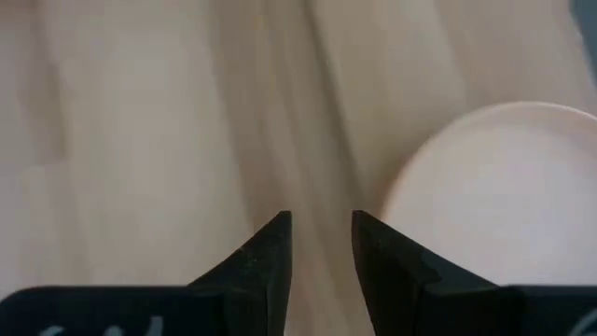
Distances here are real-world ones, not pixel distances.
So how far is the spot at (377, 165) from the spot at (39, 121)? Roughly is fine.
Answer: 23 centimeters
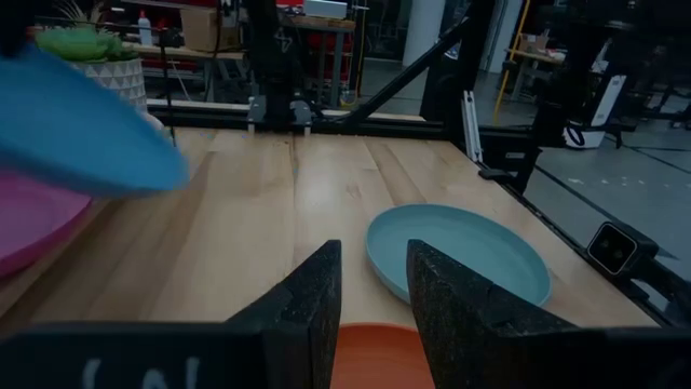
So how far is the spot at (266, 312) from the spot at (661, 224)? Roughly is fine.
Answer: 311 centimeters
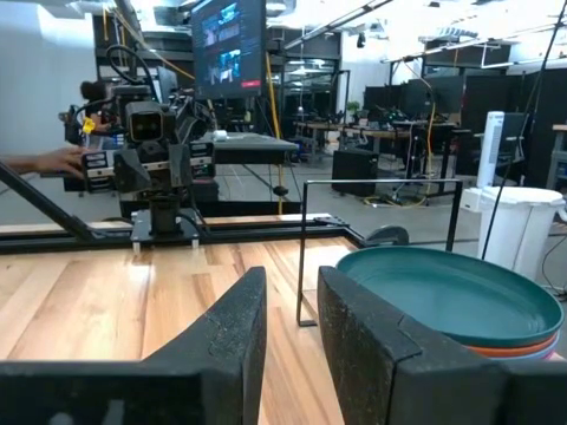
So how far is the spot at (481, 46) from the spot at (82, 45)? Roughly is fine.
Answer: 510 centimeters
